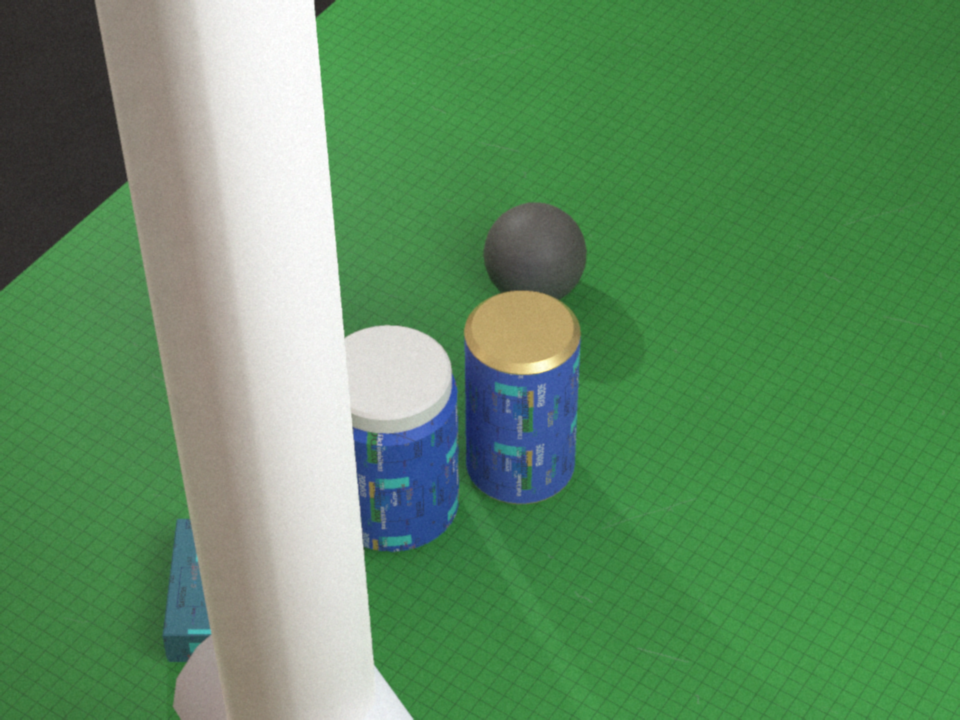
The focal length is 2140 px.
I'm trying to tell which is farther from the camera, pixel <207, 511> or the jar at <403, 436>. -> the jar at <403, 436>
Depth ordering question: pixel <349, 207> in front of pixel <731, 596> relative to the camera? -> no
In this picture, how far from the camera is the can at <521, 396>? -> 1.21 m
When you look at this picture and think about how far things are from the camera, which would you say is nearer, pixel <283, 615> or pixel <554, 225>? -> pixel <283, 615>
